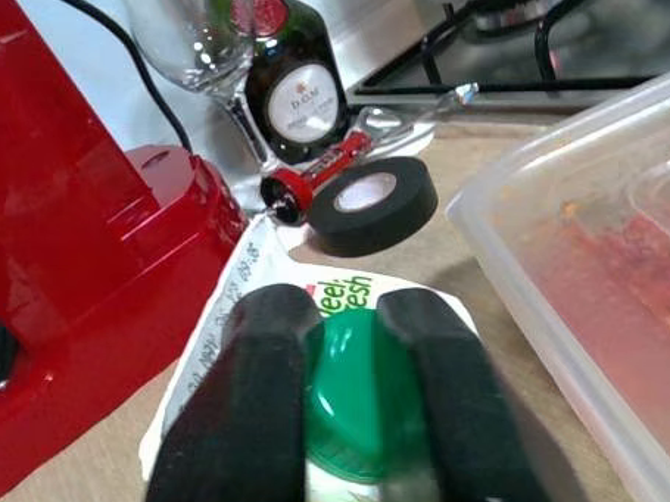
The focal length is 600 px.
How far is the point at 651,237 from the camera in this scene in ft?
0.53

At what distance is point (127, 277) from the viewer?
0.29 metres

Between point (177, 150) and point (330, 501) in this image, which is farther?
point (177, 150)

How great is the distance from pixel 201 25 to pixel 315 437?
1.099 ft

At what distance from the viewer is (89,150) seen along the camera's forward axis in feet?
0.98

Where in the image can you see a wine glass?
(170,6)

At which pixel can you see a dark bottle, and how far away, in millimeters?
[289, 66], 419 millimeters

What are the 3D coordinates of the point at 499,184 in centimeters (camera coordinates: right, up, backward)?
(5.3, 2.1, -19.8)

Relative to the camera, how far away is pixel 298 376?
0.07 meters

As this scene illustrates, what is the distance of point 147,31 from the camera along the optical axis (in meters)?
0.35

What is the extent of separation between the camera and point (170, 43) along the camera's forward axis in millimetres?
362

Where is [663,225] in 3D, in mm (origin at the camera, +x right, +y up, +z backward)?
(86, 6, -163)

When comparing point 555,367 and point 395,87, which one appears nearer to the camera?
point 555,367

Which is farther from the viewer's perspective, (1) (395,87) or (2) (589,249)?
(1) (395,87)

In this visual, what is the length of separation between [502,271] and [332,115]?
0.31 meters

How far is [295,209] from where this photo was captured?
36.5cm

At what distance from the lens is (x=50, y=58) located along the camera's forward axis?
0.939 ft

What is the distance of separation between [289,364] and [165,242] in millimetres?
240
